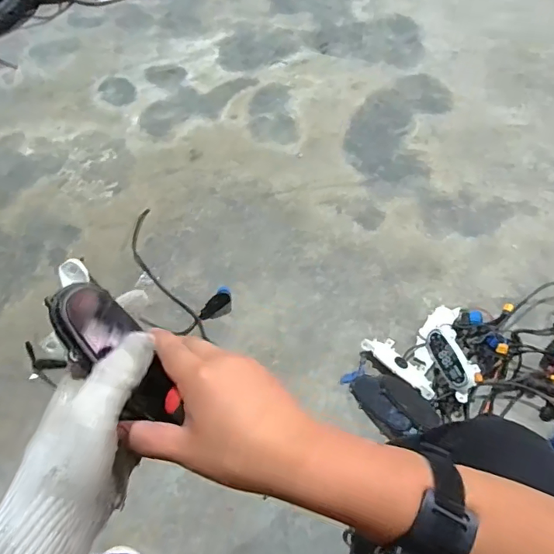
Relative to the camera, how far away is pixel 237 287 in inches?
39.01

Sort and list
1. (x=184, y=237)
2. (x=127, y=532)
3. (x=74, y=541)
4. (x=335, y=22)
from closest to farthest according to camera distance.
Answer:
(x=74, y=541)
(x=127, y=532)
(x=184, y=237)
(x=335, y=22)

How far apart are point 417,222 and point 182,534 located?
77.4 cm

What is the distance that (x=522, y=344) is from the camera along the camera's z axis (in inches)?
35.77

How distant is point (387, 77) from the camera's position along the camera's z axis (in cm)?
123.6

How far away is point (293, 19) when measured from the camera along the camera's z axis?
133.6 cm

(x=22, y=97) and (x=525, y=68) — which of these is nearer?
(x=22, y=97)

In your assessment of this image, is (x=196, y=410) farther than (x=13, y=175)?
No

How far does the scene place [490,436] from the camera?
1.410ft

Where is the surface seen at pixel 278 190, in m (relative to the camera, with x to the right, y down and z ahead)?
(0.004, -0.199, 1.083)

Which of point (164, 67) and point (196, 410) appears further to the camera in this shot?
point (164, 67)

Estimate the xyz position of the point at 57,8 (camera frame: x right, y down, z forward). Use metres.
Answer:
(-0.623, -0.759, 1.335)

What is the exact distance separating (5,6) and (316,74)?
854 mm

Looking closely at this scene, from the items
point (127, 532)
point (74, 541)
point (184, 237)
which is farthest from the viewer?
point (184, 237)

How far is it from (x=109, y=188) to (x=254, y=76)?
0.50 meters

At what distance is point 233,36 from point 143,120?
1.286 feet

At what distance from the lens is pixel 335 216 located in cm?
105.4

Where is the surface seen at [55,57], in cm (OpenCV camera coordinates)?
(-59.1, -58.6, 125.8)

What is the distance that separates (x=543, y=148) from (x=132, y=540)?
3.996 ft

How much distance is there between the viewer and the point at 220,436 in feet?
1.00

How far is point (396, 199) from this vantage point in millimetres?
1079

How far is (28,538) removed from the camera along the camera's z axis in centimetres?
28.1

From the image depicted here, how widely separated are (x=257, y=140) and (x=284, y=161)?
0.09 meters
